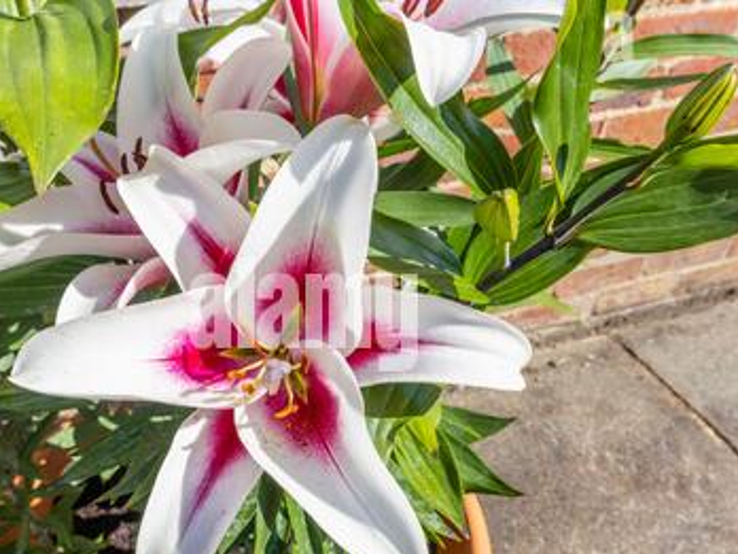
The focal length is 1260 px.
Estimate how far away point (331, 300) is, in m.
0.457
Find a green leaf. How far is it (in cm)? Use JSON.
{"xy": [18, 289], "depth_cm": 53.3}
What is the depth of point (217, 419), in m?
0.472
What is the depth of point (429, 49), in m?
0.428
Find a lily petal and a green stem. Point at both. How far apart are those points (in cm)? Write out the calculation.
Lily petal: at (310, 240), depth ≈ 44.7 cm
Green stem: at (571, 223), depth ≈ 50.5 cm
Offset in the image plane ≈ 10.6 cm
Depth offset = 50.5 - 44.7 = 5.8 cm
Distance = sqrt(offset in the image plane^2 + depth offset^2) = sqrt(10.6^2 + 5.8^2) = 12.1 cm
